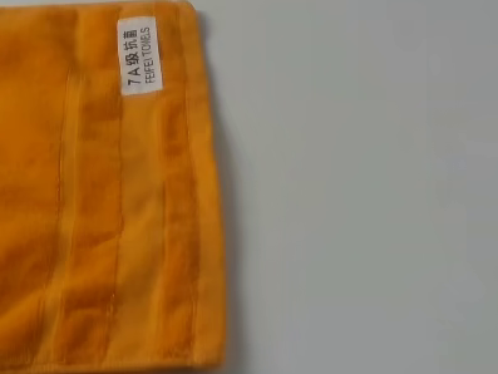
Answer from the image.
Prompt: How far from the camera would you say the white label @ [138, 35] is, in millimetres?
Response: 533 mm

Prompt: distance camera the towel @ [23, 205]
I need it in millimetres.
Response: 440 mm

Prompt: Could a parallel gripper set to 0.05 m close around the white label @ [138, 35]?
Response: yes

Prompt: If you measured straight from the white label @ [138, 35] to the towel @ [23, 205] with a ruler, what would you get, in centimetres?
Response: 15.6 cm

